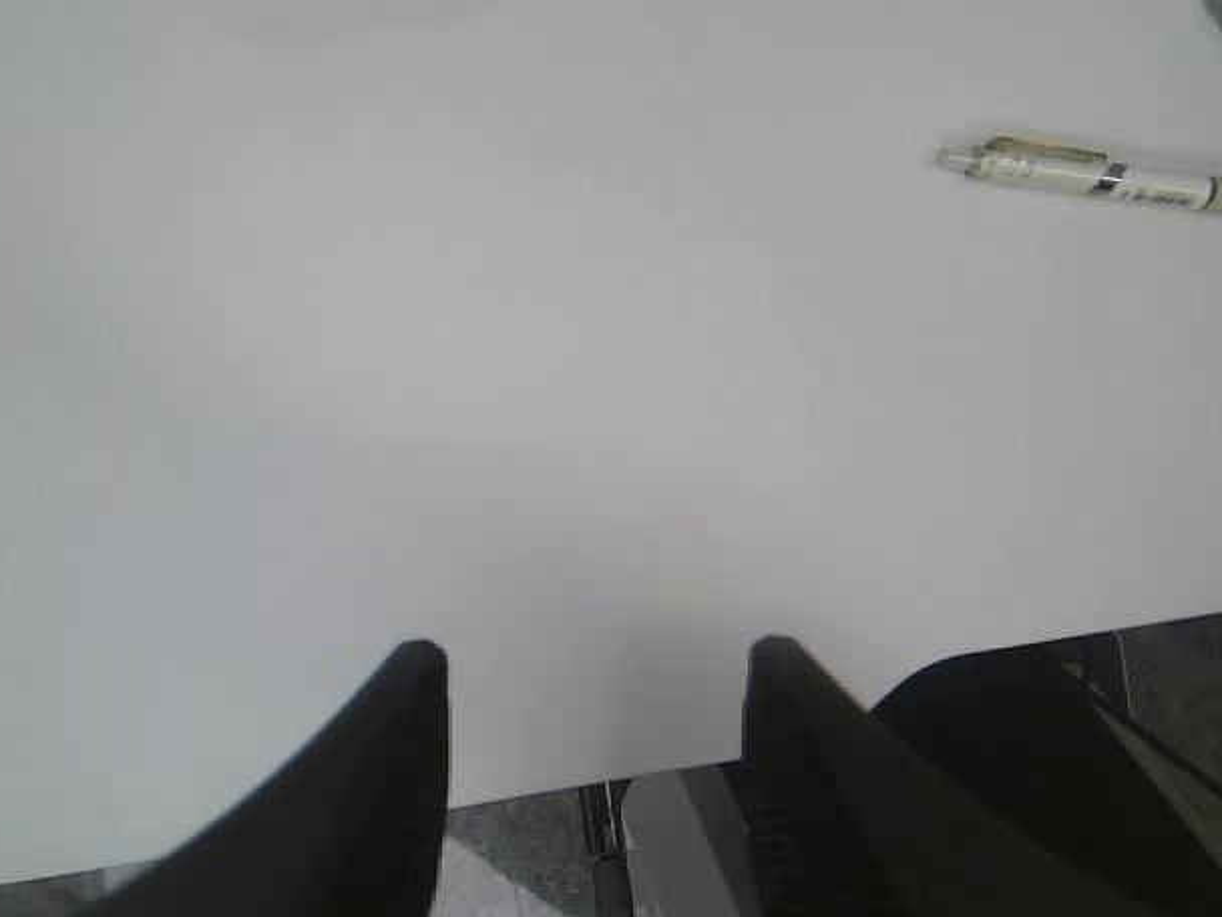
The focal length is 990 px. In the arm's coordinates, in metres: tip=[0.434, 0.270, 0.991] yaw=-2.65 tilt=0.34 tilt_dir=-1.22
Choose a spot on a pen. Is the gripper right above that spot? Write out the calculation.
Pen: pixel (1017, 161)
Spot straight below the gripper: (557, 521)
Error right in the image ≈ 0.156 m
Error up in the image ≈ 0.124 m
Image right, in the arm's axes = (cos(yaw), sin(yaw)) = (cos(-2.65), sin(-2.65)) = (-0.882, -0.472)
Image up, in the arm's axes = (-sin(yaw), cos(yaw)) = (0.472, -0.882)
Move = error right * image right + error up * image up = 0.156 * (-0.882, -0.472) + 0.124 * (0.472, -0.882) = (-0.079, -0.183) m
Target = tip + move = (0.434, 0.270) + (-0.079, -0.183) = (0.355, 0.087) m
Distance to move = sqrt((-0.079)^2 + (-0.183)^2) = 0.199 m
Lined up (within 0.02 m)? 0.199 >= 0.02, so no
